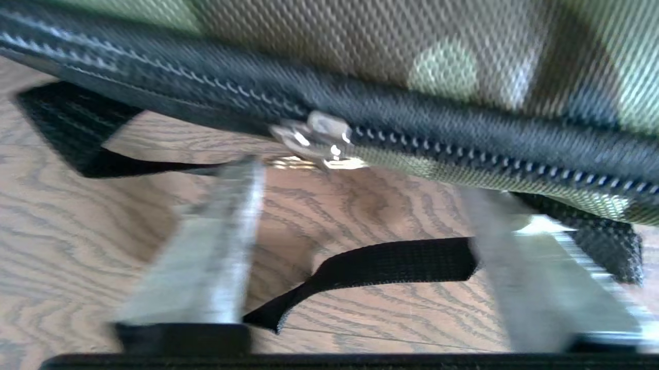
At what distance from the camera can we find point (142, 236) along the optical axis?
9.95 inches

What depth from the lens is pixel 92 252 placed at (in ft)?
0.863

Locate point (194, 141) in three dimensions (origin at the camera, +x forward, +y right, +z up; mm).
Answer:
(230, -96, 31)

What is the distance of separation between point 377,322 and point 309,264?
0.211 ft

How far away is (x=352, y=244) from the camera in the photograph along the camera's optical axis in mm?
229

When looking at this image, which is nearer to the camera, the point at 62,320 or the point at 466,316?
the point at 466,316

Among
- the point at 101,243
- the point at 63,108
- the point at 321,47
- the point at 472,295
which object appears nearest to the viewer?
the point at 321,47

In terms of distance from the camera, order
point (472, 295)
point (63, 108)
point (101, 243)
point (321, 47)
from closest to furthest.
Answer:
point (321, 47) < point (63, 108) < point (472, 295) < point (101, 243)

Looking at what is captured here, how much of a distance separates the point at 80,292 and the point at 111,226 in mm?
71

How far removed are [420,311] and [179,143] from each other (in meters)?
0.205

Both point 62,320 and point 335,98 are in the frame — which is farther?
point 62,320

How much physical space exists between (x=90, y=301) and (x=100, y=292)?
14 millimetres

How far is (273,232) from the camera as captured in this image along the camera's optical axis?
0.774ft

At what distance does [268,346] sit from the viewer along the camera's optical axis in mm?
252

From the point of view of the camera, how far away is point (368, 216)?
22.3 centimetres

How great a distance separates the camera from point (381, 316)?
0.235 m

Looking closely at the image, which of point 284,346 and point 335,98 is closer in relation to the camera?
point 335,98

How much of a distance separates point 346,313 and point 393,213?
0.082m

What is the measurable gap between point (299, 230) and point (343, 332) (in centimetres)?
8.3

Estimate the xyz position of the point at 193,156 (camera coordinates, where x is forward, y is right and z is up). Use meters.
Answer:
(0.232, -0.097, 0.020)

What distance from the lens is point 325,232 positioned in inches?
9.04

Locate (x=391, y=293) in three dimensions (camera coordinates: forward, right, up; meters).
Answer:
(0.231, 0.041, -0.075)

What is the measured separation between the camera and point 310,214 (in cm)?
22.9
